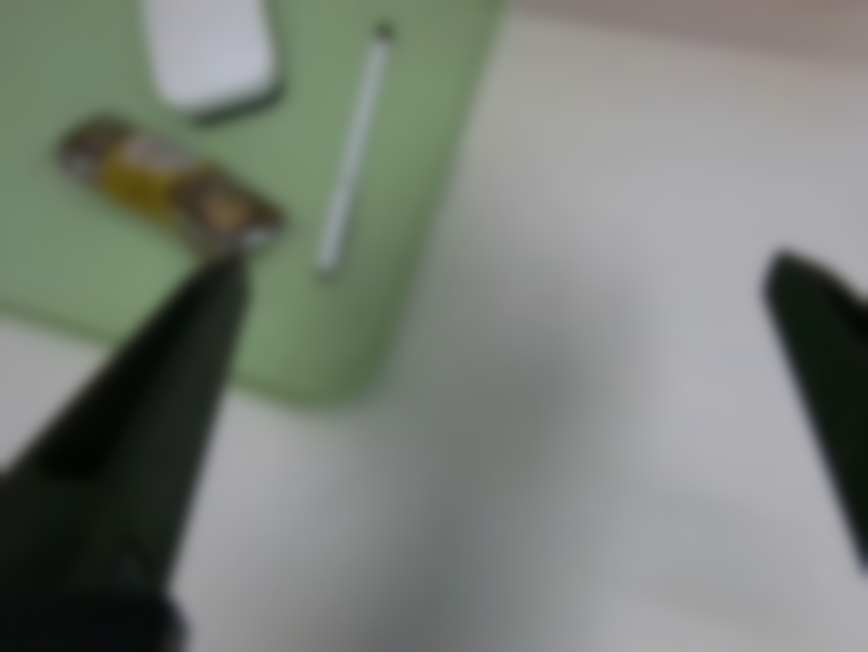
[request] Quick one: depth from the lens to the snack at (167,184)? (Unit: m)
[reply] 0.298 m
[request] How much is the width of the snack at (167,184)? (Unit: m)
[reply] 0.038 m
